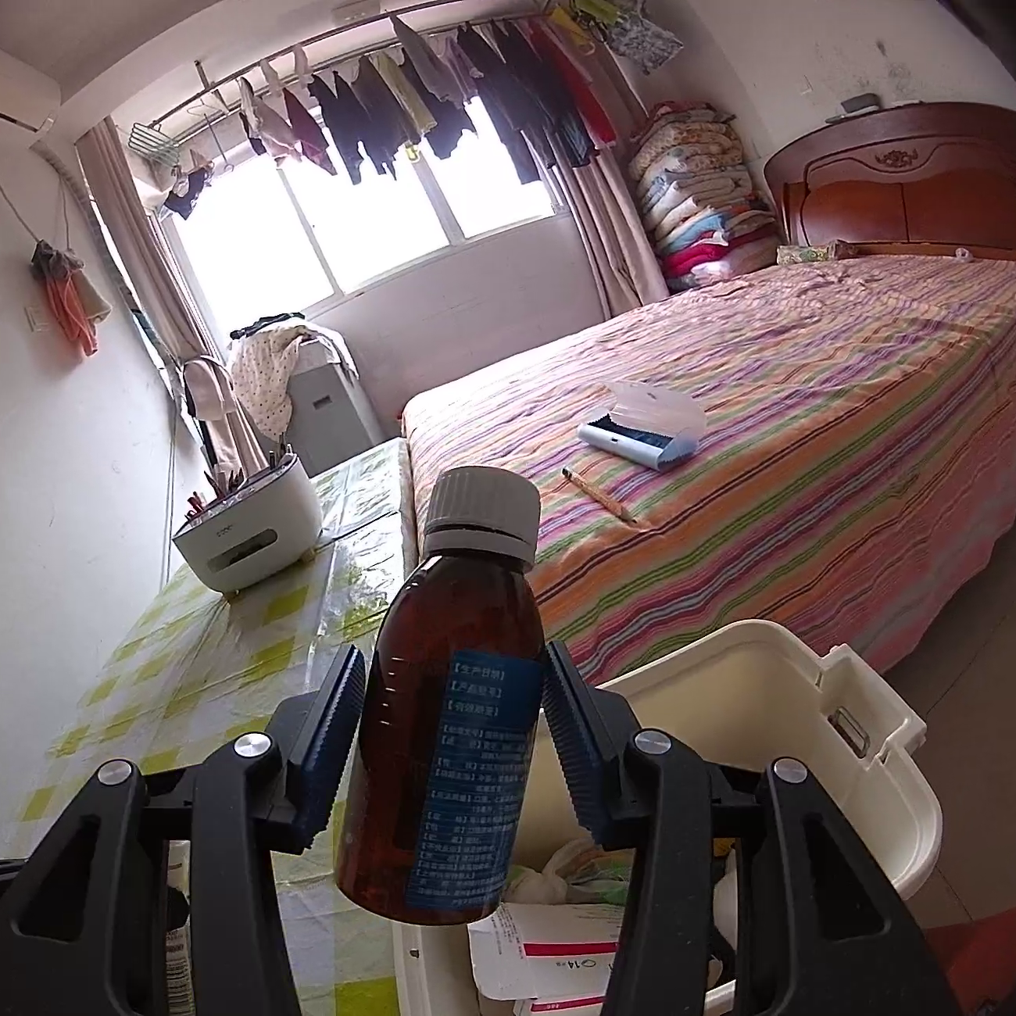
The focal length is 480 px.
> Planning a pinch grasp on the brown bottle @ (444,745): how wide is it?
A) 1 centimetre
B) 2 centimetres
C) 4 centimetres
C)
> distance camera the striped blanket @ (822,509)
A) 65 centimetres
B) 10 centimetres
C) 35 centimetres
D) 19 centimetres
C)
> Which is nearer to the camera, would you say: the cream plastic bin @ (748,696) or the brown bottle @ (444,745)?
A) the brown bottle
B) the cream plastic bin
A)
